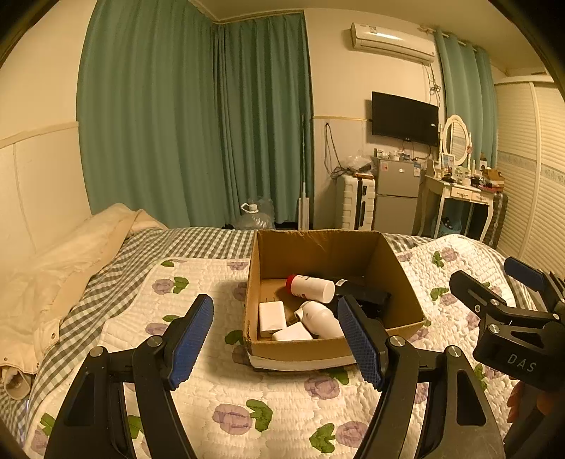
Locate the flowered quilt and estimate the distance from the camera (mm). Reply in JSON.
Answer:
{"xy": [283, 405], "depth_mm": 216}

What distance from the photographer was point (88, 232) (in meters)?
0.46

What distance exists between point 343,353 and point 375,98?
210.9cm

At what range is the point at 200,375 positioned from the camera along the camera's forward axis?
0.24 m

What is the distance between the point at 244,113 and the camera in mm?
1906

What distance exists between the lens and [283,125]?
193.0 cm

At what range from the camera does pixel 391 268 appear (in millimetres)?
307

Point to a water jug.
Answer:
(255,213)

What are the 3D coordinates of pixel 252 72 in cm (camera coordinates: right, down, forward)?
(-22.7, -172.3, 171.8)

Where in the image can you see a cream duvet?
(53,275)

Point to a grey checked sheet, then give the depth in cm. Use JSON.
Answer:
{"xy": [198, 239], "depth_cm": 54.2}

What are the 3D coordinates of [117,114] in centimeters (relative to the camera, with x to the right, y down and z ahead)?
(-82.8, -66.9, 77.2)

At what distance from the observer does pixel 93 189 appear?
731 millimetres

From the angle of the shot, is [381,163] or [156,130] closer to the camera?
[156,130]

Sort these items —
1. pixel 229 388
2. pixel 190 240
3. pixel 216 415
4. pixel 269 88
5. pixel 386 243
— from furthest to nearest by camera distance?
pixel 269 88, pixel 190 240, pixel 386 243, pixel 229 388, pixel 216 415

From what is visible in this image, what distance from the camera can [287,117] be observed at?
188.5 cm

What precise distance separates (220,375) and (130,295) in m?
0.23

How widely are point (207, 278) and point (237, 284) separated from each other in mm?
63

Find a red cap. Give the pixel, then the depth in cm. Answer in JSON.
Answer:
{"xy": [289, 285], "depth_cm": 36.0}

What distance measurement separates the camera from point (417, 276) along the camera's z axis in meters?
0.38

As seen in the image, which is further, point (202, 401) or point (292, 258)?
point (292, 258)

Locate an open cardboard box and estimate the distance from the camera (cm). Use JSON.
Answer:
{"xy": [399, 282], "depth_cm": 27.9}

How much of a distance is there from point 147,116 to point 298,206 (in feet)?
5.42
